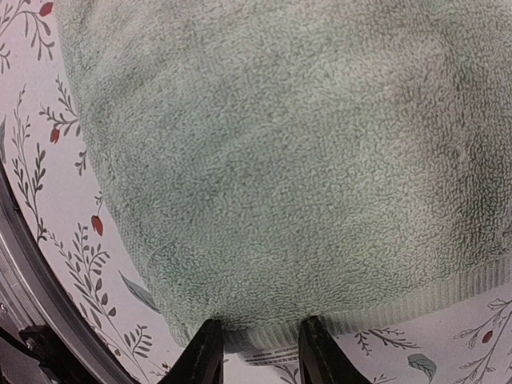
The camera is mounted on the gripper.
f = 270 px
From the camera's view, which side of the ribbed hem near (x=466, y=284) faces away from the small white label near (x=289, y=355), left or right, so a sideways reach there won't hit the small white label near (x=289, y=355)?
=> right
If the box drawn around the ribbed hem near (x=466, y=284) is expanded until it covers the small white label near (x=289, y=355) too, which vertical edge of the box stays where it was, the left or right one?
=> right
